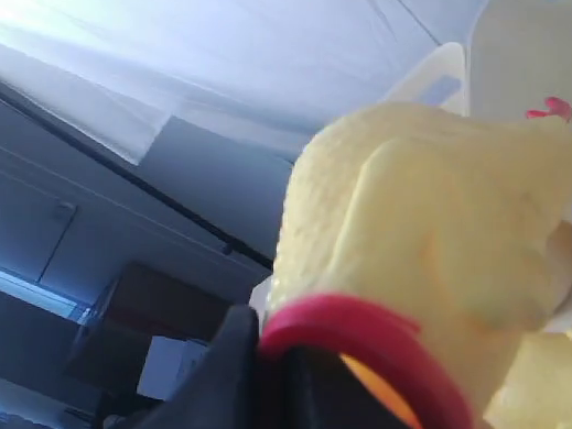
Looking at this photo, what's the depth of the spot at <8, 223>?
A: 4.15 m
B: 1.96 m
B
The spot at <249, 251> — depth?
A: 0.36 m
B: 0.67 m
C: 1.26 m
D: 2.36 m
C
At what distance from the camera does the spot at <265, 89> appear?
A: 0.67 m
B: 0.94 m
B
From the spot at <8, 223>, how far is the spot at <151, 300>?
A: 1.07 m
B: 0.61 m
C: 3.36 m
D: 1.90 m
B
From where the camera sits, does the spot at <181, 2> lie nearer than the spot at <117, 399>?
A: Yes
B: No
A
From where this photo was taken, how far away is the spot at <110, 33>?
A: 0.50 m
B: 0.92 m
C: 0.27 m
B
what depth is the spot at <151, 300> at
A: 0.89 m
B: 0.42 m
C: 0.20 m
D: 1.89 m
D
